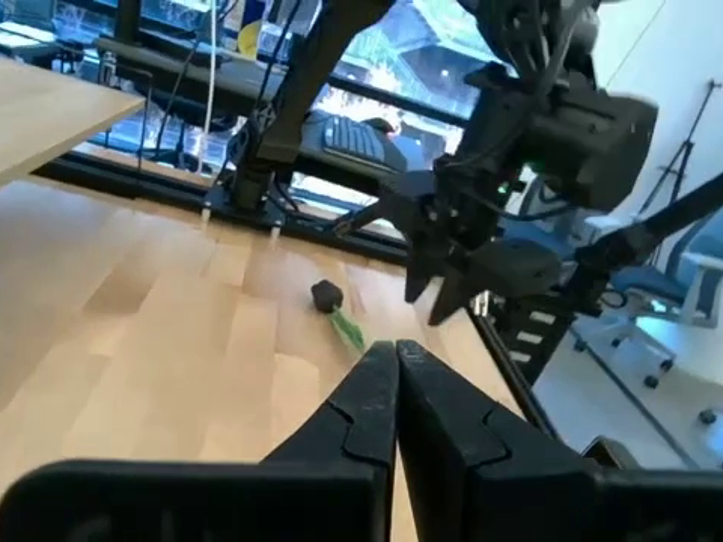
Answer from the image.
As seen in the photo, which lies farther from the camera: the point at (708, 310) or the point at (24, 488)?
=> point at (708, 310)
How far from the camera would you say the point at (520, 288) is? (Unit: cm) No need to be exact.
=> 36
Please report the distance between the lens and the point at (86, 301). (Unit: cm) No need to be exact.
=> 46
Check whether the distance from the camera to the point at (410, 68) exceeds 470 cm. Answer yes or no.
=> No
Is the point at (277, 118) located more distant from the camera compared to the point at (607, 369)? Answer yes or no.
=> No
How much is the distance from the point at (24, 488) to the point at (607, 369)? (Unit: cm) No need to be exact.
=> 304
